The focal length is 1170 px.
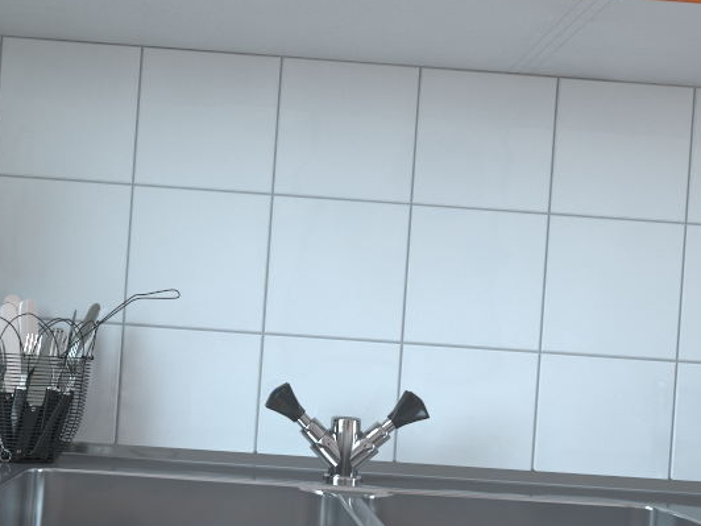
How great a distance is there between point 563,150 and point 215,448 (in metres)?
0.62

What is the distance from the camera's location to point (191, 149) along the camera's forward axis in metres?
1.56

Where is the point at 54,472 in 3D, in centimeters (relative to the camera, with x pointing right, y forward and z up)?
(-35, 134, -25)

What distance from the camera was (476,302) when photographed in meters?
1.59

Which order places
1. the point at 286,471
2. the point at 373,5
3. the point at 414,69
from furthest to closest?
the point at 414,69 > the point at 286,471 > the point at 373,5

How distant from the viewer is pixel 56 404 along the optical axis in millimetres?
1398

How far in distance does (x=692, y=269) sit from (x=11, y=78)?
949mm

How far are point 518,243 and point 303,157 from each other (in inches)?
12.2

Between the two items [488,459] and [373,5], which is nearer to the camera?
[373,5]

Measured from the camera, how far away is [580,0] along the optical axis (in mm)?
1289

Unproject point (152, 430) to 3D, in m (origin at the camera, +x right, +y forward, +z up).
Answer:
(-0.26, 1.53, -0.22)

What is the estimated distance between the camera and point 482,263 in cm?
159

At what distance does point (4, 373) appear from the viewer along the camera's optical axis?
4.74ft

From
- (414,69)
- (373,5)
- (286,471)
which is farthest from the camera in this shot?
(414,69)

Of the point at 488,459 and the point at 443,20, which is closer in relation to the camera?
the point at 443,20

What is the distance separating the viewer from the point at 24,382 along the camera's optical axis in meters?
1.44

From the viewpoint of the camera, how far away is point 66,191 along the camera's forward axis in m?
1.54

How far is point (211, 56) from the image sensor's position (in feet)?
5.15

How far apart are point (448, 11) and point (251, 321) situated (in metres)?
0.48

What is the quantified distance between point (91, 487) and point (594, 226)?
2.47 feet

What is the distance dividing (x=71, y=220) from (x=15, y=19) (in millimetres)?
266

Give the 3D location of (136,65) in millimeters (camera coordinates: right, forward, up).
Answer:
(-286, 1559, 263)
